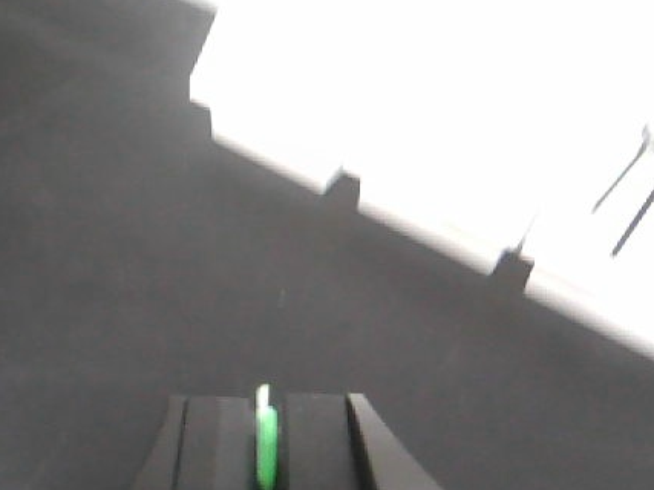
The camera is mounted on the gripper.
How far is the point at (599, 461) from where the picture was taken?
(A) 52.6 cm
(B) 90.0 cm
(A) 52.6 cm
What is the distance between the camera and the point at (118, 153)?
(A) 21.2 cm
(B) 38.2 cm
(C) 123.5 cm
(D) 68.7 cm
(D) 68.7 cm
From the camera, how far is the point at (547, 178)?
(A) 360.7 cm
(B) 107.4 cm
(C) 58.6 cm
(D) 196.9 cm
(C) 58.6 cm
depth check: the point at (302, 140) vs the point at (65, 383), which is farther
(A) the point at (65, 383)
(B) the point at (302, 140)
(B) the point at (302, 140)
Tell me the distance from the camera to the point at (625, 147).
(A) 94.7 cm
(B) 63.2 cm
(B) 63.2 cm
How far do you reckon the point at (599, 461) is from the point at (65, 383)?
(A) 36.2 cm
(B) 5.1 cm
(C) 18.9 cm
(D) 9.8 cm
(A) 36.2 cm
